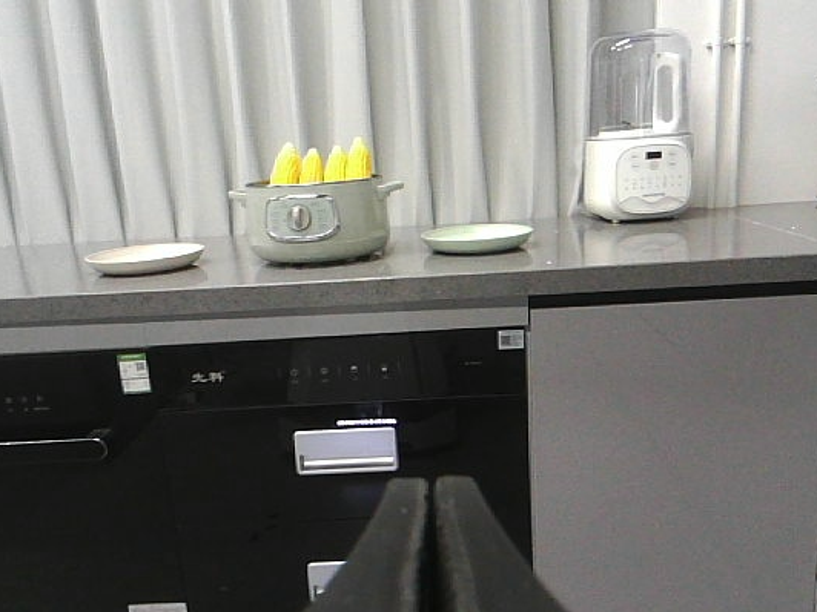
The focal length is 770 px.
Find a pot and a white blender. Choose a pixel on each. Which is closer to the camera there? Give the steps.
Pot: pixel (329, 221), depth: about 122.4 cm
White blender: pixel (639, 141), depth: about 149.1 cm
Depths: 122.4 < 149.1
Answer: pot
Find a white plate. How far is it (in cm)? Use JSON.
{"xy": [158, 256], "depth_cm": 139.2}
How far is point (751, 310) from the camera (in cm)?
114.3
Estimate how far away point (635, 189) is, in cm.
150.9
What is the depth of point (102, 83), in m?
1.71
